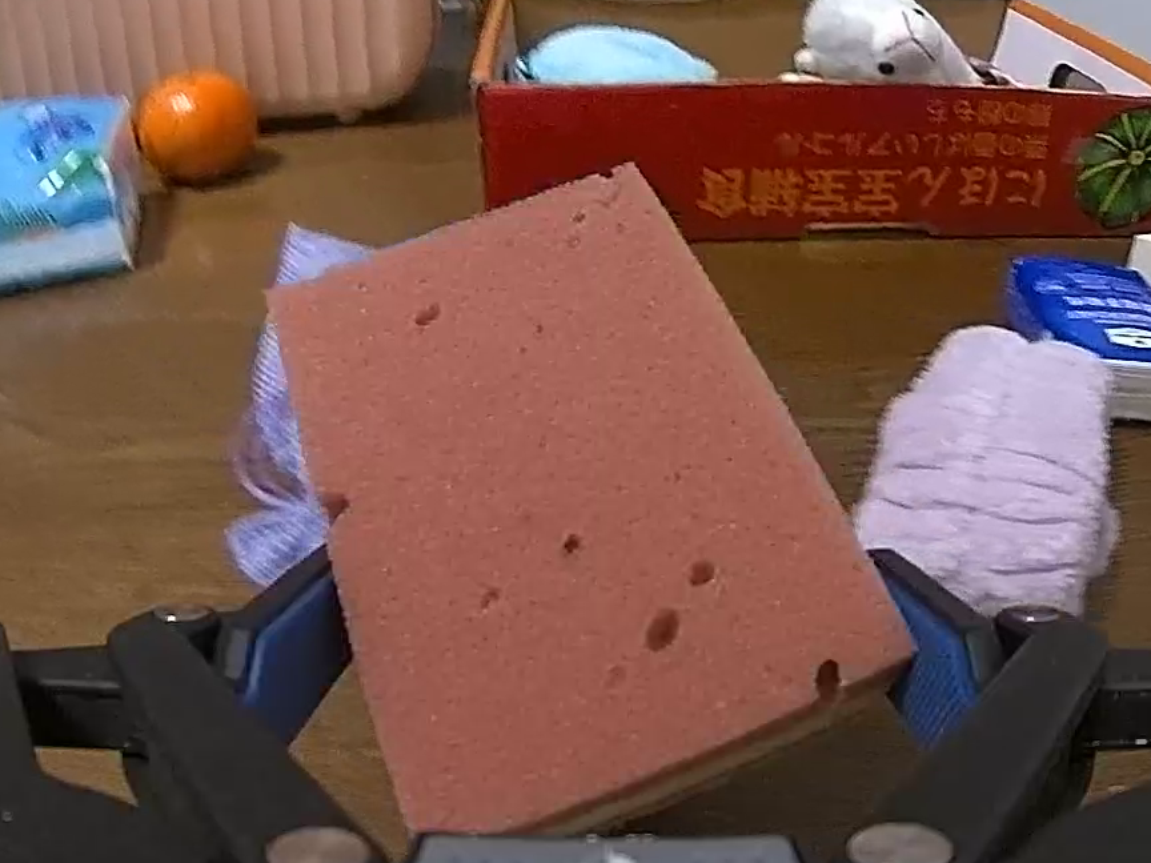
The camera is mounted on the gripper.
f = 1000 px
Query: Does the pink sponge stretch wider than 4 cm?
Result: Yes.
Query: Need depth of the purple cloth located at <985, 489> from the camera. Report lengths in centimeters.
Result: 20.1 cm.
